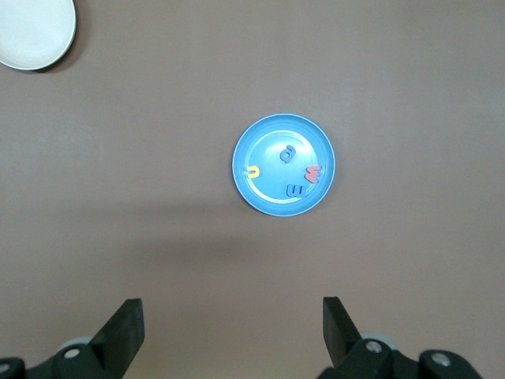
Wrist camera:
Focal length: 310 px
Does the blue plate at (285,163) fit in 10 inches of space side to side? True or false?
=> True.
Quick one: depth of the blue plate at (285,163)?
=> The camera is 60.4 centimeters from the blue plate at (285,163).
